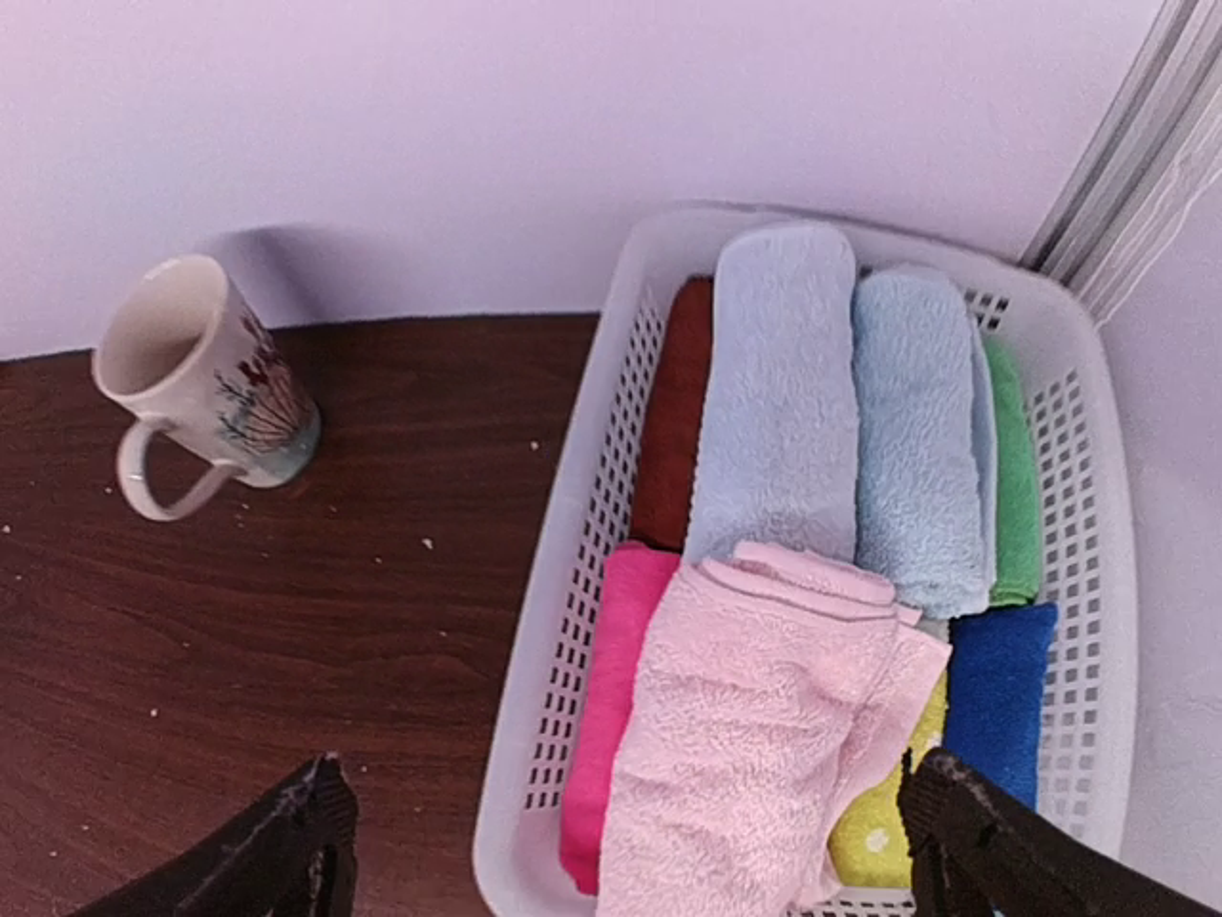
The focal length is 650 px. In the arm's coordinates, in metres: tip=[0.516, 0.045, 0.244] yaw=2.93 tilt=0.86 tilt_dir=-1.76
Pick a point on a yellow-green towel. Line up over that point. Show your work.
Yellow-green towel: at (867, 839)
Spot straight below the gripper: (643, 769)
Offset right in the picture ≈ 0.093 m
Offset up in the picture ≈ -0.040 m
Picture right, in the arm's axes = (cos(yaw), sin(yaw)) = (cos(2.93), sin(2.93)) = (-0.978, 0.210)
Picture up, in the arm's axes = (-sin(yaw), cos(yaw)) = (-0.210, -0.978)
Move = offset right × picture right + offset up × picture up = 0.093 × (-0.978, 0.210) + (-0.040) × (-0.210, -0.978) = (-0.083, 0.059) m
Target = tip + move = (0.516, 0.045) + (-0.083, 0.059) = (0.433, 0.104) m
Length of the move = √((-0.083)² + 0.059²) = 0.102 m
Lined up to begin with (within 0.02 m)? 0.102 ≥ 0.02, so no
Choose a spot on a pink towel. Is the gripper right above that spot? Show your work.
Pink towel: at (638, 572)
Spot straight below the gripper: (643, 769)
Offset right in the picture ≈ -0.001 m
Offset up in the picture ≈ 0.081 m
Picture right, in the arm's axes = (cos(yaw), sin(yaw)) = (cos(2.93), sin(2.93)) = (-0.978, 0.210)
Picture up, in the arm's axes = (-sin(yaw), cos(yaw)) = (-0.210, -0.978)
Move = offset right × picture right + offset up × picture up = -0.001 × (-0.978, 0.210) + 0.081 × (-0.210, -0.978) = (-0.016, -0.079) m
Target = tip + move = (0.516, 0.045) + (-0.016, -0.079) = (0.500, -0.034) m
Length of the move = √((-0.016)² + (-0.079)²) = 0.081 m
Lined up (within 0.02 m)? 0.081 ≥ 0.02, so no
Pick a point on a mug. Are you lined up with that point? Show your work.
Mug: at (205, 371)
Spot straight below the gripper: (643, 769)
Offset right in the picture ≈ -0.208 m
Offset up in the picture ≈ 0.166 m
Picture right, in the arm's axes = (cos(yaw), sin(yaw)) = (cos(2.93), sin(2.93)) = (-0.978, 0.210)
Picture up, in the arm's axes = (-sin(yaw), cos(yaw)) = (-0.210, -0.978)
Move = offset right × picture right + offset up × picture up = -0.208 × (-0.978, 0.210) + 0.166 × (-0.210, -0.978) = (0.169, -0.206) m
Target = tip + move = (0.516, 0.045) + (0.169, -0.206) = (0.685, -0.161) m
Length of the move = √(0.169² + (-0.206)²) = 0.266 m
Lined up (within 0.02 m)? 0.266 ≥ 0.02, so no
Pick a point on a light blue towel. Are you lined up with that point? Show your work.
Light blue towel: at (919, 482)
Spot straight below the gripper: (643, 769)
Offset right in the picture ≈ 0.112 m
Offset up in the picture ≈ 0.100 m
Picture right, in the arm's axes = (cos(yaw), sin(yaw)) = (cos(2.93), sin(2.93)) = (-0.978, 0.210)
Picture up, in the arm's axes = (-sin(yaw), cos(yaw)) = (-0.210, -0.978)
Move = offset right × picture right + offset up × picture up = 0.112 × (-0.978, 0.210) + 0.100 × (-0.210, -0.978) = (-0.131, -0.074) m
Target = tip + move = (0.516, 0.045) + (-0.131, -0.074) = (0.385, -0.029) m
Length of the move = √((-0.131)² + (-0.074)²) = 0.150 m
Lined up (within 0.02 m)? 0.150 ≥ 0.02, so no
